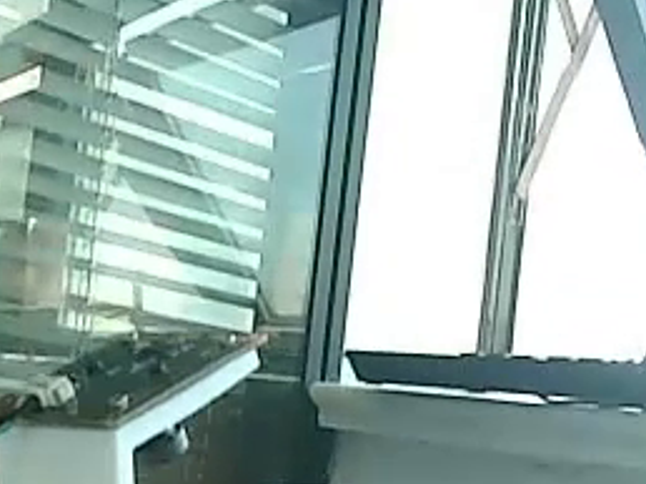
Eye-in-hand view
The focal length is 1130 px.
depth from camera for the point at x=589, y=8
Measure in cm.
about 100.6cm
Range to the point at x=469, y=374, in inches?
about 25.3in
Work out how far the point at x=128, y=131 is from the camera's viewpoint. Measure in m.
about 0.768m
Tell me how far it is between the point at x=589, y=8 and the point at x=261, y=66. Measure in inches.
about 13.2in
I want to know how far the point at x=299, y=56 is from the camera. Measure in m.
about 0.845m
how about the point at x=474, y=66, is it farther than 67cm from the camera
yep
